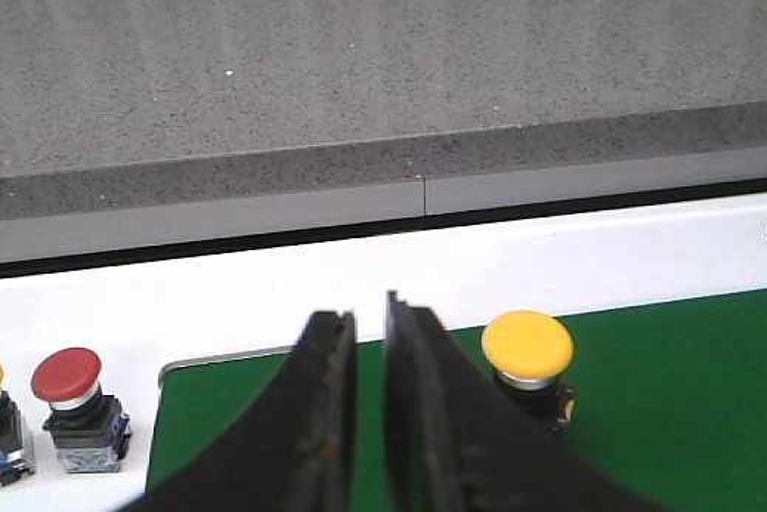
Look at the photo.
- Which way should the gripper drift, left or right, to bump into the yellow button at (525,345)?
- right
- Taking error as where the robot ended minus where it should be, in image x increasing rightward: if it should be at the yellow button at (525,345) but ended at the red button at (68,372), is the error negative or positive?
- negative
